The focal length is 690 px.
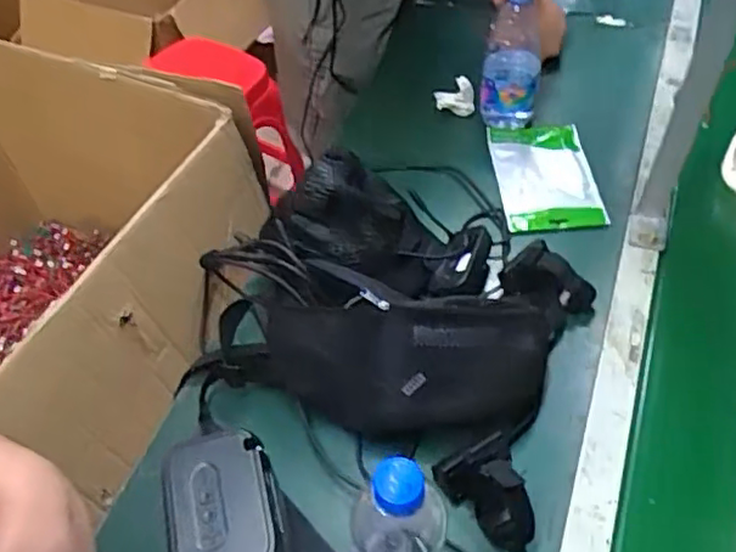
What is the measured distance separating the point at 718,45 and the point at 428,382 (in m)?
0.48

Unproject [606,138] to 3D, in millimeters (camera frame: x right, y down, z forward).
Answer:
(321, -186, 936)

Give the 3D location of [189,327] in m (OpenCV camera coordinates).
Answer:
(-0.187, 0.054, 0.727)

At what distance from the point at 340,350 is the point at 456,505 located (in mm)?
174

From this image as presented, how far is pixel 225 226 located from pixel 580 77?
0.57 metres

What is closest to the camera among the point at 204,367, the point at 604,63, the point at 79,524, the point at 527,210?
the point at 79,524

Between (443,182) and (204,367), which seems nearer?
(204,367)

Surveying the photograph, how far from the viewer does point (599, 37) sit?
3.392 ft

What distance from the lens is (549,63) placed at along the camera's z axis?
965mm

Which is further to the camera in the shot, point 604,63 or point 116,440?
point 604,63

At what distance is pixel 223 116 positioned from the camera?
2.443ft

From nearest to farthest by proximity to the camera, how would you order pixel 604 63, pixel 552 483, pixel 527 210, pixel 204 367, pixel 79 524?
1. pixel 79 524
2. pixel 552 483
3. pixel 204 367
4. pixel 527 210
5. pixel 604 63

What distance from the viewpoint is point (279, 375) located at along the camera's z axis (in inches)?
26.78

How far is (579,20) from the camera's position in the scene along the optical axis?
1.05 metres

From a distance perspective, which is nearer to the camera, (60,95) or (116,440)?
(116,440)

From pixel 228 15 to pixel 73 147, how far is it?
3.031ft

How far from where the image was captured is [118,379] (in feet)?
2.20

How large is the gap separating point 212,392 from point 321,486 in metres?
0.15

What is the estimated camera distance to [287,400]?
0.68m

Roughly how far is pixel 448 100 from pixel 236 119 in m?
0.30

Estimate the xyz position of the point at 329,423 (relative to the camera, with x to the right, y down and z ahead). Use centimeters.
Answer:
(-3.7, 14.0, 65.8)

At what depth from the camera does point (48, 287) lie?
862 mm

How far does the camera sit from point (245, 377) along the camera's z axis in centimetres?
69.0
